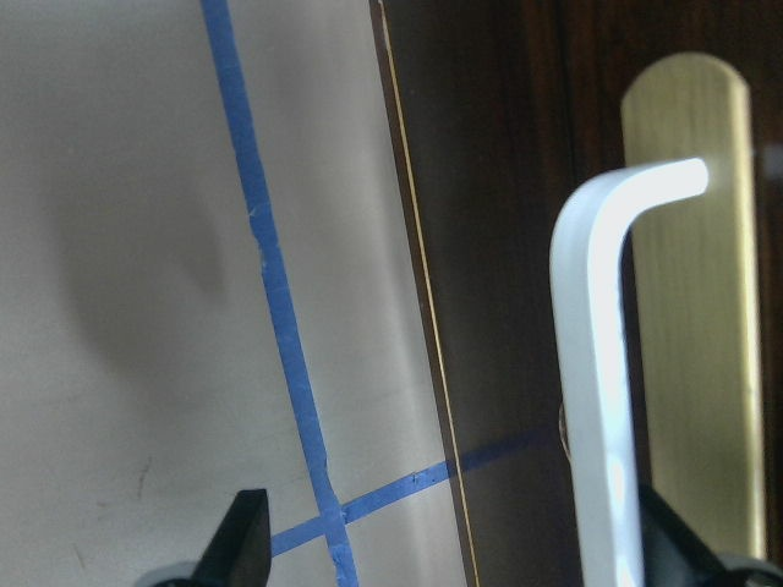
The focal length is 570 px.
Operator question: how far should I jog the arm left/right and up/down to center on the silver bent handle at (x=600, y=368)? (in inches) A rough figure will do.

1 inch right, then 2 inches up

